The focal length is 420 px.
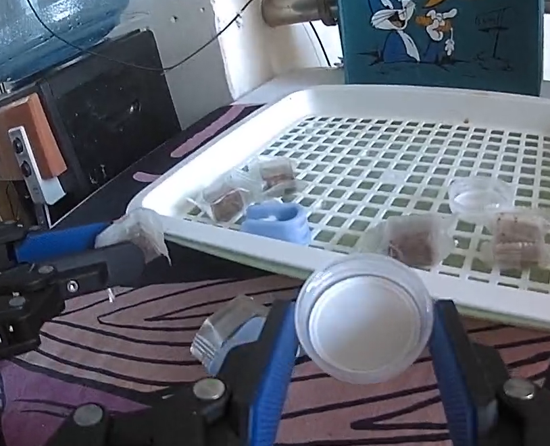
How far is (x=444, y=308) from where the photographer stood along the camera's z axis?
10.5 centimetres

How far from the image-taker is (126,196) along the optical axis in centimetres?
38.4

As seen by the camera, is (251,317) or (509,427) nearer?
(509,427)

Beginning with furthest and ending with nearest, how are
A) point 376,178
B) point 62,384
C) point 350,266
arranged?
point 376,178, point 62,384, point 350,266

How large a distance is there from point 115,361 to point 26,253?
0.078 meters

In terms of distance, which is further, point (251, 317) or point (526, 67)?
point (526, 67)

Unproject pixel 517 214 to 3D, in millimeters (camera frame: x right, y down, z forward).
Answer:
(129, -4, 195)

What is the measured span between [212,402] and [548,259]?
0.190 meters

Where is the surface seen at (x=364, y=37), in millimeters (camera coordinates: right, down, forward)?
(107, -237, 483)

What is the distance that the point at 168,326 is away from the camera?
0.765 feet

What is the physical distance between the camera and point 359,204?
10.67 inches

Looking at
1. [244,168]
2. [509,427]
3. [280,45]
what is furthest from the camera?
[280,45]

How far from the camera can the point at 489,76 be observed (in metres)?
0.419

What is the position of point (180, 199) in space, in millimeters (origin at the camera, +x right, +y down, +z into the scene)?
(-75, -18, 318)

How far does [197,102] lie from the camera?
632 millimetres

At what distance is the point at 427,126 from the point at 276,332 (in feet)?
0.982

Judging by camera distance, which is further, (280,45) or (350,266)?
(280,45)

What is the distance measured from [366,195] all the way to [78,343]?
0.712 ft

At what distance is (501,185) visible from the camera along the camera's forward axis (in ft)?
0.789

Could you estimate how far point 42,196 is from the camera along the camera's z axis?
481 mm

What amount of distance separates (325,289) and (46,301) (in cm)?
10.8

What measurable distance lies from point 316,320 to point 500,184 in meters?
0.187

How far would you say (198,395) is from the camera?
3.14 inches
